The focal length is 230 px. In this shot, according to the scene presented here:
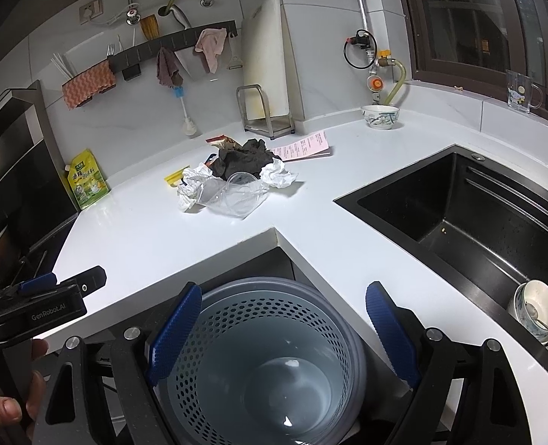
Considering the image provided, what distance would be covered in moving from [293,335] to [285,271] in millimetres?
120

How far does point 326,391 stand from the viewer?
0.374 m

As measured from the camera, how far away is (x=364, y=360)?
0.206 m

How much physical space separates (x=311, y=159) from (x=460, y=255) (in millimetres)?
424

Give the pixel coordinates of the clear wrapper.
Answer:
(237, 197)

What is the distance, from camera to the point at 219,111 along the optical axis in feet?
2.440

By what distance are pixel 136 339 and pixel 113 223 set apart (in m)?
0.501

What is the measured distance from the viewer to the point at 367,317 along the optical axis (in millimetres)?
183

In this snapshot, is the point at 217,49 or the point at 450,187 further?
the point at 217,49

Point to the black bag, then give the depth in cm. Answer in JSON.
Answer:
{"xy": [241, 159], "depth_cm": 41.6}

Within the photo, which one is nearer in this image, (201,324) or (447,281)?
(447,281)

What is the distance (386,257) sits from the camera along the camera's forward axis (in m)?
0.232

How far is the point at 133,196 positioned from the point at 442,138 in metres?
0.855

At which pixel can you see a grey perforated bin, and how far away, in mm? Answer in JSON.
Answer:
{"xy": [267, 367], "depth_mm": 422}

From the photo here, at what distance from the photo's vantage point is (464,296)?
164mm

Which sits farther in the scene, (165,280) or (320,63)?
(320,63)

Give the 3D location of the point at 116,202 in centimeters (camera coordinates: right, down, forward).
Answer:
(-44.6, -5.9, 54.7)

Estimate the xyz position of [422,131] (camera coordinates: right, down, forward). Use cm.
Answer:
(42.8, -27.0, 54.4)

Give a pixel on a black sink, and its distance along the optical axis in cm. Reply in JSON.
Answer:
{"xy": [472, 212], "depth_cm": 42.5}

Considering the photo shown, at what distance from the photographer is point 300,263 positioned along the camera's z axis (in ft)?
0.921

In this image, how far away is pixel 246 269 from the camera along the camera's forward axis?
1.112 ft
